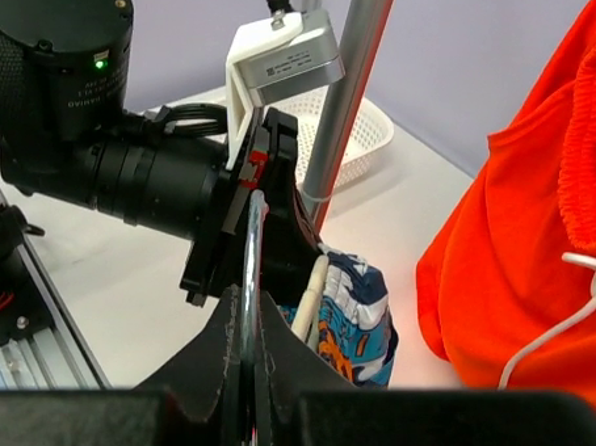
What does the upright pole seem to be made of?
The pole seems to be made of metal.
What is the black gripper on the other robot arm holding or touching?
Colorful patterned fabric
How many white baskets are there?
There is one white basket.
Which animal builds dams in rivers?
A beaver
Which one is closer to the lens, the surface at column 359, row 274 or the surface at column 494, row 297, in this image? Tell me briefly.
The surface at column 359, row 274, it seems.
